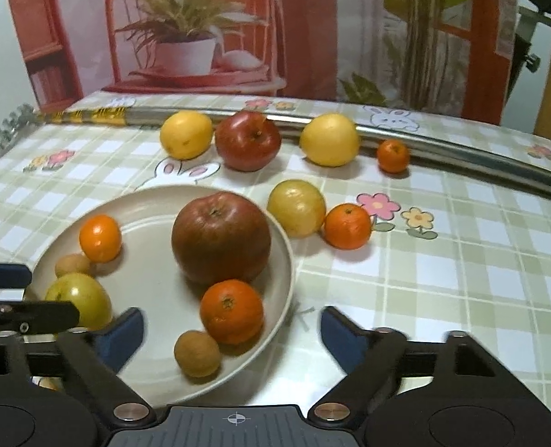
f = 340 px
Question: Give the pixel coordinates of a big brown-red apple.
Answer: (221, 238)

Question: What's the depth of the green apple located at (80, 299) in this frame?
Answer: about 17.7 cm

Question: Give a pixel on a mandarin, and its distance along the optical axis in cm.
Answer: (347, 226), 25.5 cm

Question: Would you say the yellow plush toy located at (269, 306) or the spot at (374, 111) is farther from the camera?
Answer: There isn't a yellow plush toy in this view.

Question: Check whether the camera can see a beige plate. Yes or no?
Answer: yes

